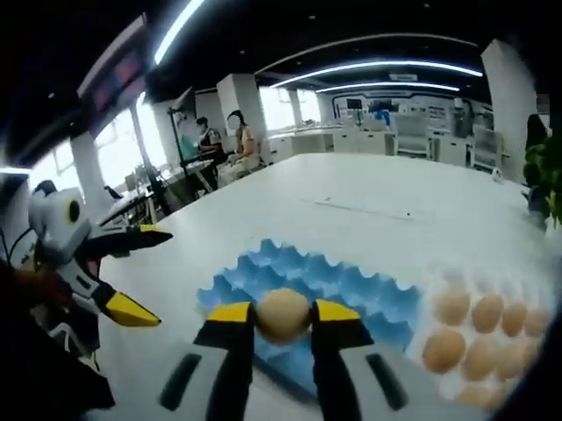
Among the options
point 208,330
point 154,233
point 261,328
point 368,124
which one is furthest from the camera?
point 368,124

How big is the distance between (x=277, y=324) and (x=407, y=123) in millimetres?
2473

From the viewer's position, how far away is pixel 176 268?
30.7 centimetres

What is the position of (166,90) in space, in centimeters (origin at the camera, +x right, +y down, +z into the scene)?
(-273.2, -295.4, 288.6)

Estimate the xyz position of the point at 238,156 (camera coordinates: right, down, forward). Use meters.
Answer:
(-0.566, -0.761, 2.185)

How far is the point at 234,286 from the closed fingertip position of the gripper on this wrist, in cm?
10.6

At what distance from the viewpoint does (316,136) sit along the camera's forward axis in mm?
3124

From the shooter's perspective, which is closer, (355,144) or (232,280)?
(232,280)

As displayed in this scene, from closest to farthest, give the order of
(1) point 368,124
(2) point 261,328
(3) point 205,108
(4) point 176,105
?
1. (2) point 261,328
2. (4) point 176,105
3. (1) point 368,124
4. (3) point 205,108

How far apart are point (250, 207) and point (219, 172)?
1938 millimetres

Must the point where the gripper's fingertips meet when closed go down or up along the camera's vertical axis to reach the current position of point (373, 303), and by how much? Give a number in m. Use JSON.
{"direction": "down", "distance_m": 0.027}

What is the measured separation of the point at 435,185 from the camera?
412 millimetres

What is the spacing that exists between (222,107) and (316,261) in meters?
4.578

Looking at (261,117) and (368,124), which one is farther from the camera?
(261,117)

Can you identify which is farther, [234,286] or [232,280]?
[232,280]

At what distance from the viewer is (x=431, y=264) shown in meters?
0.199

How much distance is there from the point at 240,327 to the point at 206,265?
26.3 centimetres

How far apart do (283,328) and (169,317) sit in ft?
0.701

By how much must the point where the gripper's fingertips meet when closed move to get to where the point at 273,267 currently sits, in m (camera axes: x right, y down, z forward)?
(-0.024, 0.009, 0.100)

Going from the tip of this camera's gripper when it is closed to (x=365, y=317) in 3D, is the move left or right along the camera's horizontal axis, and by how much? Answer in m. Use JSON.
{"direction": "right", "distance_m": 0.065}

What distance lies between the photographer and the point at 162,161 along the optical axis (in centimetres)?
354.6

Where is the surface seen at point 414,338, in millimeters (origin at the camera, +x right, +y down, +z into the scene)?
(113, 105, 103)

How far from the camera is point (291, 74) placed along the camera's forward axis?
159.98 inches

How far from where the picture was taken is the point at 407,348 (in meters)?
0.098

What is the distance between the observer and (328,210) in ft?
1.310

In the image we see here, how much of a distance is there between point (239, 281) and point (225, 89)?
4507mm

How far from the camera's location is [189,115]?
136.8cm
